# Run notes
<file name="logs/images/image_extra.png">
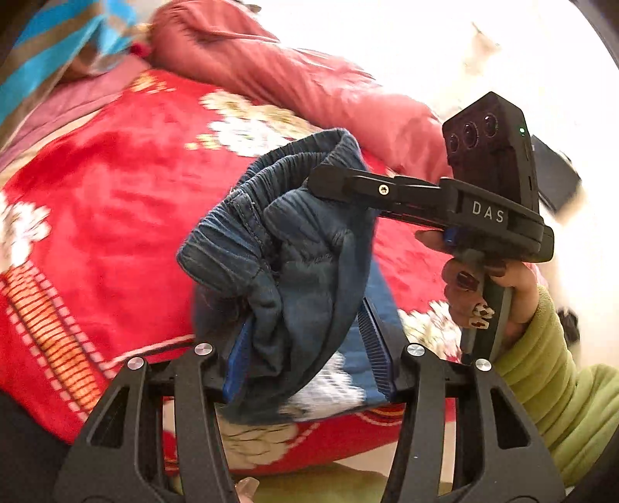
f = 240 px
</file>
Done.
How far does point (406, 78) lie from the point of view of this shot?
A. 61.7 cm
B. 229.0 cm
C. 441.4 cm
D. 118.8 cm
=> B. 229.0 cm
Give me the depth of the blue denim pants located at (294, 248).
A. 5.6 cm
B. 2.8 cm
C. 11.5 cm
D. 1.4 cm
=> C. 11.5 cm
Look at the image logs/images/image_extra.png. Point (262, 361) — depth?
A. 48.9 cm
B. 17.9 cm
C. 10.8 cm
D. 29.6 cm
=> C. 10.8 cm
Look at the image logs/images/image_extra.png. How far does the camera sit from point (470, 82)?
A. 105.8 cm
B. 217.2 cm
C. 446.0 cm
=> B. 217.2 cm
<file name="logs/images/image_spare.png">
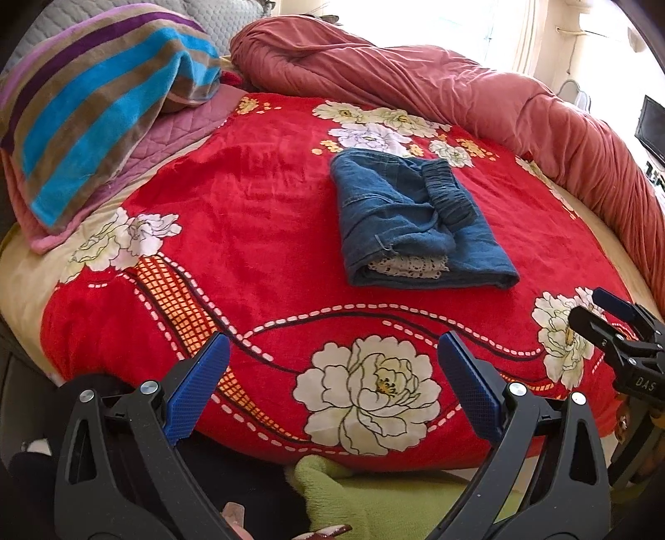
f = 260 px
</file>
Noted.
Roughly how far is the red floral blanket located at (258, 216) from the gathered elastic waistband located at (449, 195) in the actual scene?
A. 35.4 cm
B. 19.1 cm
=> B. 19.1 cm
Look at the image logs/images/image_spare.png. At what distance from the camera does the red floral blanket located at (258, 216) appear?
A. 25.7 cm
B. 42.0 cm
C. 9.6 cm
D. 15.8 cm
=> A. 25.7 cm
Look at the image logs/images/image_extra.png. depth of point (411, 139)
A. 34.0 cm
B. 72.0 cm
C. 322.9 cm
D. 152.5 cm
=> B. 72.0 cm
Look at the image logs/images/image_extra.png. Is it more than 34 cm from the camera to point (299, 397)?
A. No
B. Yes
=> A. No
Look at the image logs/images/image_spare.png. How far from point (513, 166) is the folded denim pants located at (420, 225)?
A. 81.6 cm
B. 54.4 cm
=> B. 54.4 cm
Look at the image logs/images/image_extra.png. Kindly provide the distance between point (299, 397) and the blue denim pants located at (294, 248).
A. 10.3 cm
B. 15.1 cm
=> A. 10.3 cm
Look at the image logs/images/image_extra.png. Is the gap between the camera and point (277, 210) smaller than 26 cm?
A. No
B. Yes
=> B. Yes
